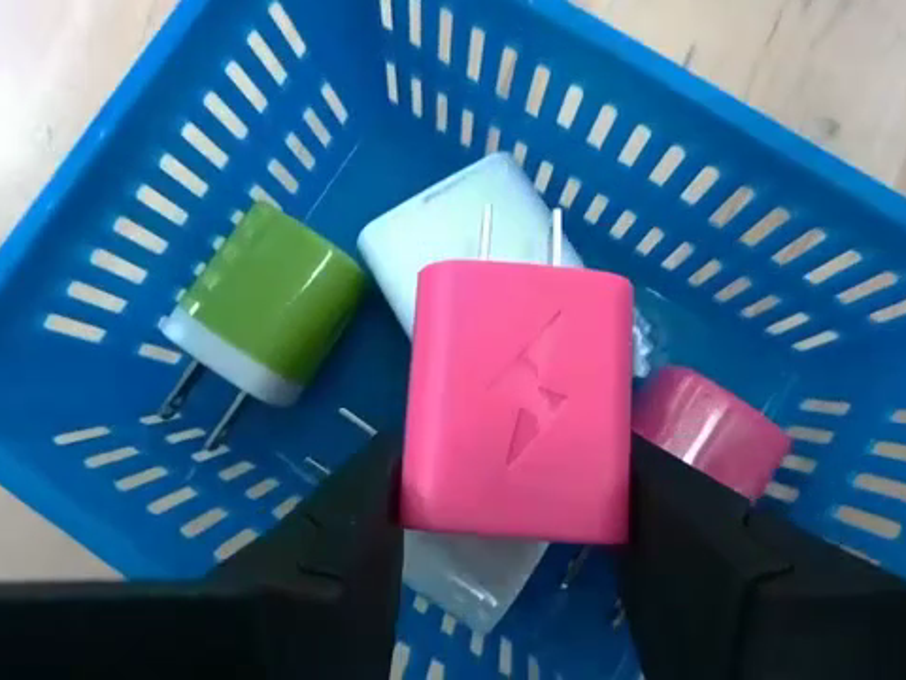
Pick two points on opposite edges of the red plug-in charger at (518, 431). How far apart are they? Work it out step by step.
Physical size ≈ 3.7 cm
Endpoints: (512, 534), (529, 264)
Size in the image = √((529 − 512)² + (534 − 264)²) = 271 px
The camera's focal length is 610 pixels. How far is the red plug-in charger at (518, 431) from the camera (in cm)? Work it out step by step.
Depth = focal length × physical size / size in the image = 610 × 3.7 / 271 = 8.3 cm
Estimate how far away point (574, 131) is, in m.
0.12
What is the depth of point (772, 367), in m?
0.14
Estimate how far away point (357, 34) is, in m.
0.13
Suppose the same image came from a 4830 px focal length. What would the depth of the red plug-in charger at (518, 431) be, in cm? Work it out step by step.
Depth = focal length × physical size / size in the image = 4830 × 3.7 / 271 = 65.9 cm
